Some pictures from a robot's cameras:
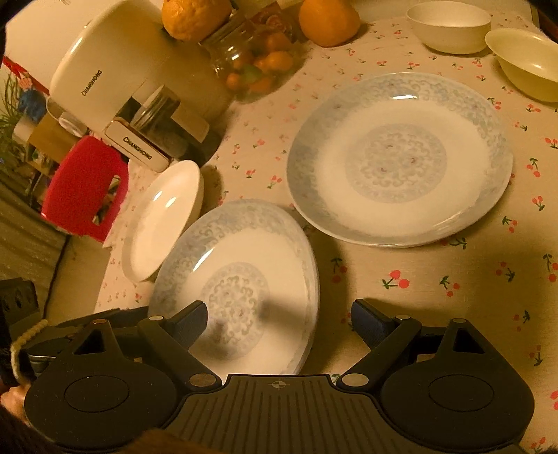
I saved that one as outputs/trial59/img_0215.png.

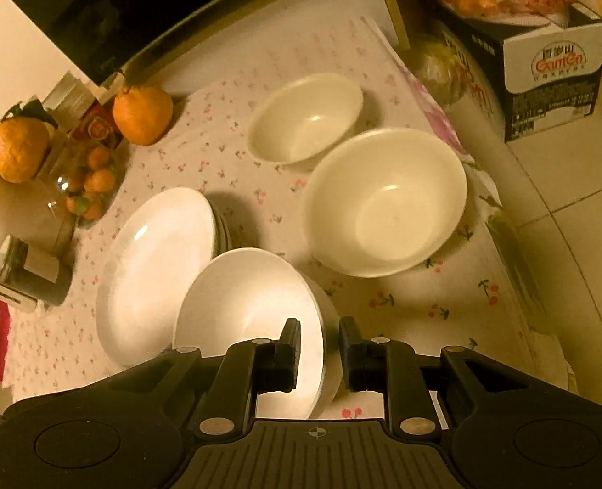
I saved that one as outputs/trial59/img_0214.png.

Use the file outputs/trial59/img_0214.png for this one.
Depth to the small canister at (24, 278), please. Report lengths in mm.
about 369 millimeters

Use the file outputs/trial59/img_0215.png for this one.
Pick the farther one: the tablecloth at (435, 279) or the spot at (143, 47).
the spot at (143, 47)

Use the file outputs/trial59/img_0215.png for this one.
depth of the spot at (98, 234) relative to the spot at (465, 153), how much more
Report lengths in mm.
about 478 millimeters

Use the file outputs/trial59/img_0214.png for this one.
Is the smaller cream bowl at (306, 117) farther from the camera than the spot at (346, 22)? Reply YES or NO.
NO

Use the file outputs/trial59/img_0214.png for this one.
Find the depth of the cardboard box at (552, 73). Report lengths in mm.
about 409 millimeters

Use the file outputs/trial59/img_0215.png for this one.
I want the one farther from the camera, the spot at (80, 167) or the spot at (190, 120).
the spot at (80, 167)

